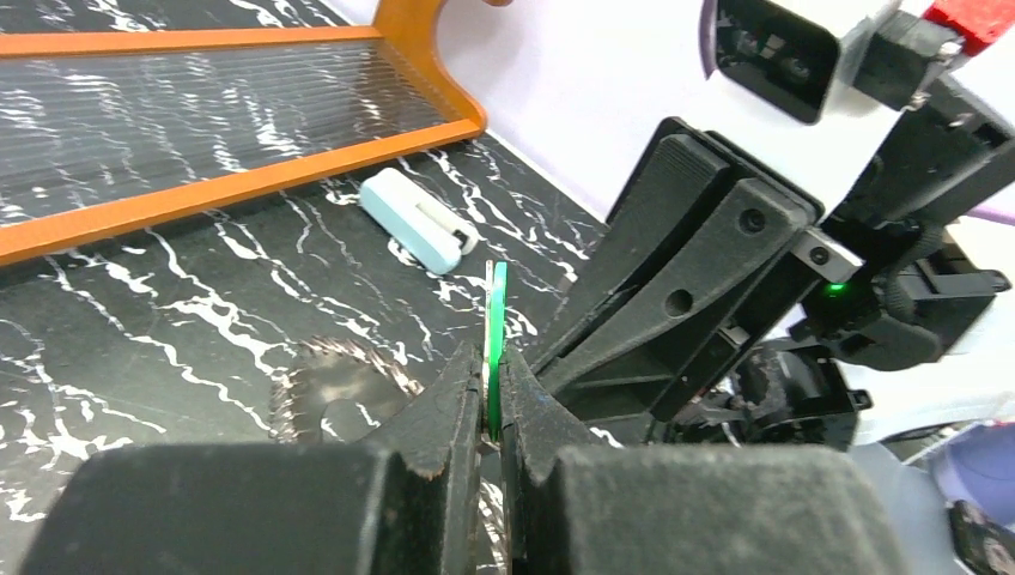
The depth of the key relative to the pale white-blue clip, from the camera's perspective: closer.
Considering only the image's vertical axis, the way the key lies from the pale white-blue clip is down.
